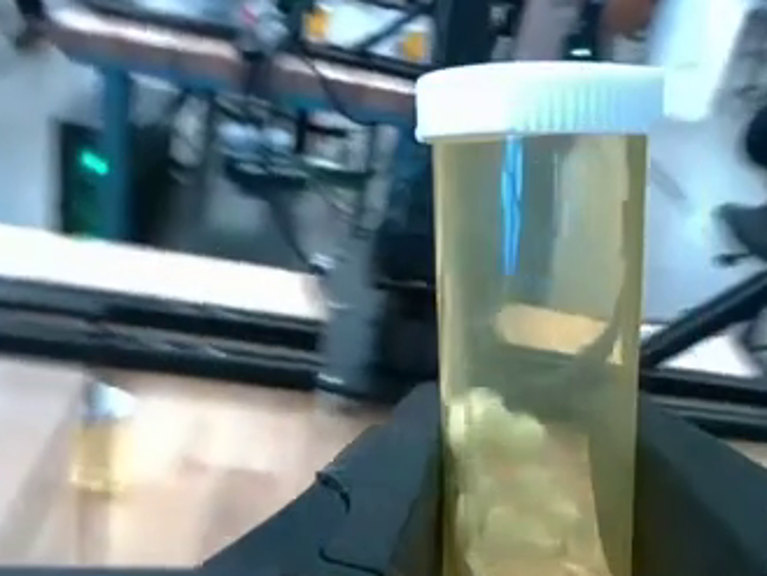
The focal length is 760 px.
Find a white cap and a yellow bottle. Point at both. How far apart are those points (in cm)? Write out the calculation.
White cap: pixel (497, 99), depth: about 8.0 cm
Yellow bottle: pixel (539, 141), depth: about 8.0 cm
Gap across the image: about 0.6 cm
Depth gap = 8.0 - 8.0 = 0.0 cm
Total distance = sqrt(gap across the image^2 + depth gap^2) = sqrt(0.6^2 + 0.0^2) = 0.6 cm
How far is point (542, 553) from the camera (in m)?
0.087
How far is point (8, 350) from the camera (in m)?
0.513
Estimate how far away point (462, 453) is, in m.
0.088
